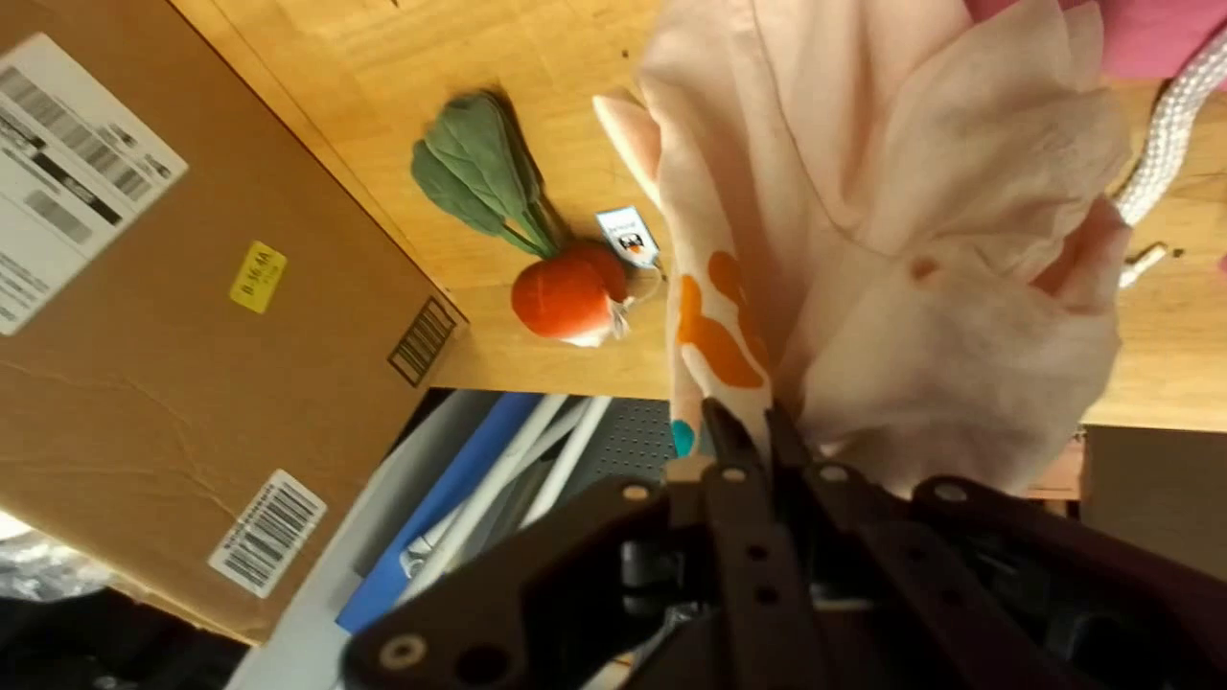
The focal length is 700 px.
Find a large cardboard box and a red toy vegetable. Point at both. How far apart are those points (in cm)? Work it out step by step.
Large cardboard box: pixel (241, 346), depth ≈ 49.4 cm
Red toy vegetable: pixel (565, 292), depth ≈ 47.0 cm
Difference in the image plane ≈ 23.2 cm
Depth difference = 49.4 - 47.0 = 2.4 cm
Distance = √(difference in the image plane² + depth difference²) = √(23.2² + 2.4²) = 23.3 cm
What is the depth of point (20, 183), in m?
0.40
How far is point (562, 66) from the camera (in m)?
0.40
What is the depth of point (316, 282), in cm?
54.3
